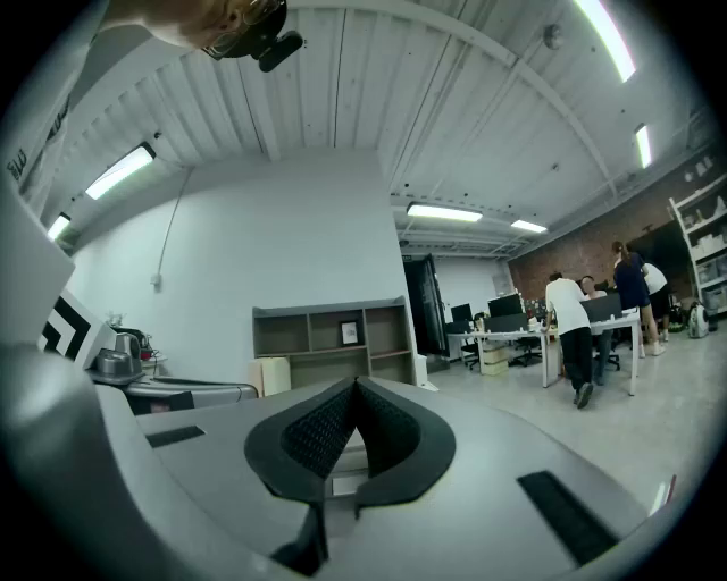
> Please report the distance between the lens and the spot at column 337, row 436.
8.0 centimetres
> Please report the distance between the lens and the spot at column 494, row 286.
397.1 centimetres
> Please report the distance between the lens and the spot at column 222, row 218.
105.1 centimetres
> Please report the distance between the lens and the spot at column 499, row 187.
193.4 centimetres
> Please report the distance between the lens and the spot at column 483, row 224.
287.7 centimetres
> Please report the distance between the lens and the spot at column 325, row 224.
114.3 centimetres
